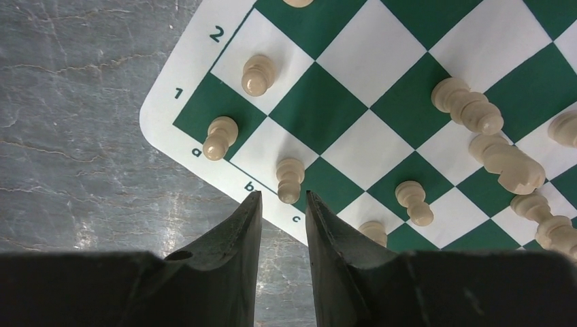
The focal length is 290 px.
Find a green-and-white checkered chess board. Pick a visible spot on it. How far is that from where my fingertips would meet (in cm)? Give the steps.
Where the fingertips would meet: pixel (283, 199), depth ≈ 14.9 cm
Green-and-white checkered chess board: pixel (363, 54), depth ≈ 13.8 cm
Ahead = object depth − fingertip depth = 13.8 − 14.9 = -1.1 cm
Right of the fingertips ≈ 3.8 cm
Down from the fingertips ≈ -6.9 cm
Straight-line distance = √(ahead² + right² + down²) = √((-1.1)² + 3.8² + (-6.9)²) = 8.0 cm
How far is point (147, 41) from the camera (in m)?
0.141
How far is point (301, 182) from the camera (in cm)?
16.7
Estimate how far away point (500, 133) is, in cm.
15.5
